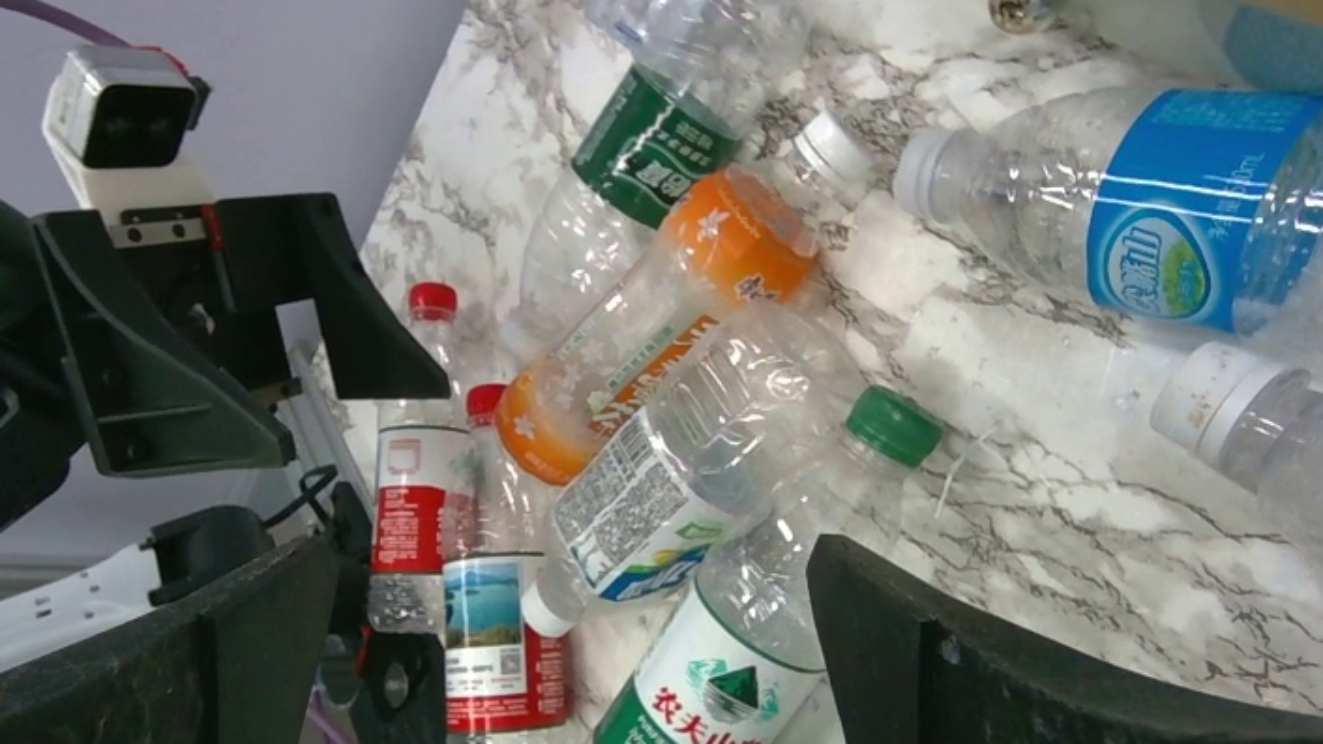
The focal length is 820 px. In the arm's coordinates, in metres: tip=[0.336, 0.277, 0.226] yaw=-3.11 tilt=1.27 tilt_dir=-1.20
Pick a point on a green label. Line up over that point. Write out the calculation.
Green label: pixel (649, 150)
Spot straight below the gripper: (1004, 593)
Error right in the picture ≈ -0.113 m
Error up in the picture ≈ 0.207 m
Picture right, in the arm's axes = (cos(yaw), sin(yaw)) = (cos(-3.11), sin(-3.11)) = (-1.000, -0.032)
Picture up, in the arm's axes = (-sin(yaw), cos(yaw)) = (0.032, -1.000)
Move = error right × picture right + error up × picture up = -0.113 × (-1.000, -0.032) + 0.207 × (0.032, -1.000) = (0.120, -0.203) m
Target = tip + move = (0.336, 0.277) + (0.120, -0.203) = (0.456, 0.074) m
Distance to move = √(0.120² + (-0.203)²) = 0.236 m
Lined up before the move (within 0.02 m)? 0.236 ≥ 0.02, so no
